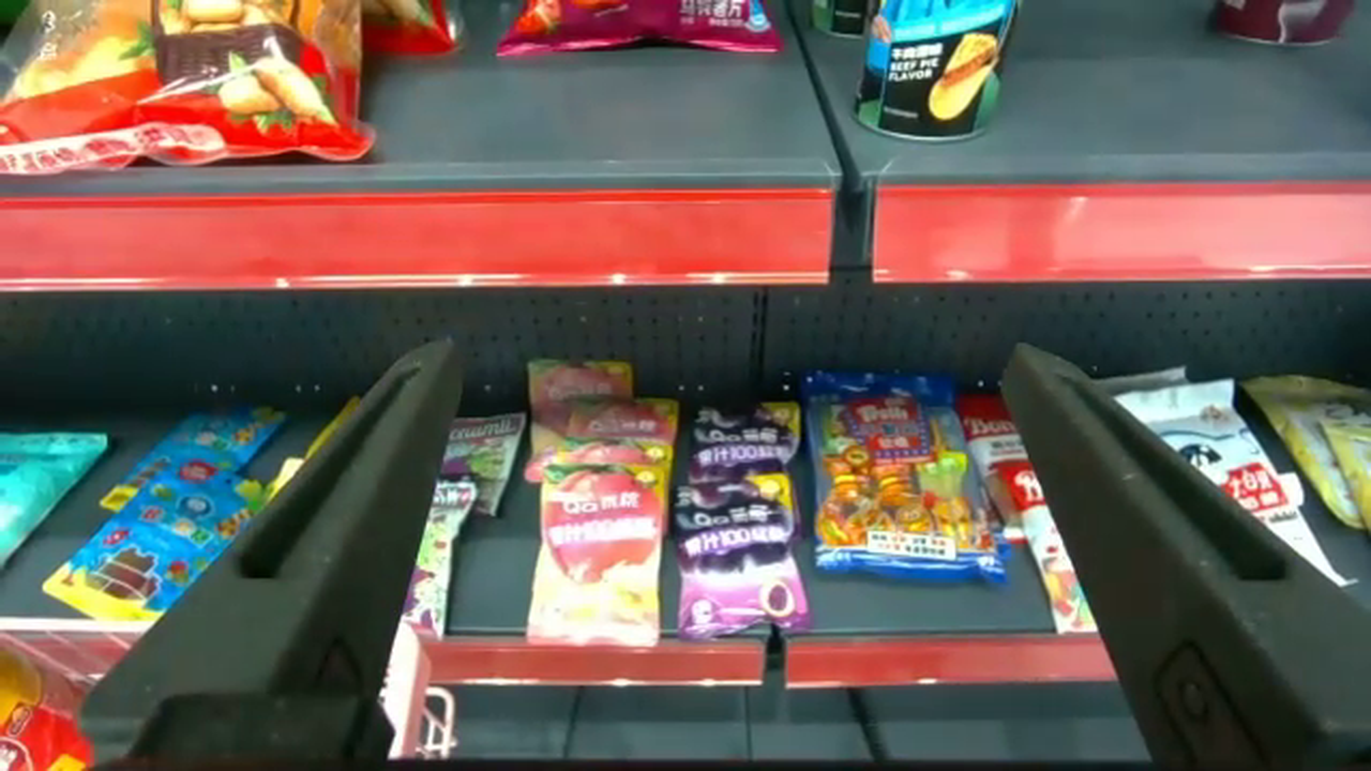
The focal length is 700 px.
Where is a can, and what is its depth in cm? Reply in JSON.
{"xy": [935, 39], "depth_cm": 29.4}
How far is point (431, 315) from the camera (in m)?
0.711
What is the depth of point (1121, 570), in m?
0.093
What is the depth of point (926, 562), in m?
0.598
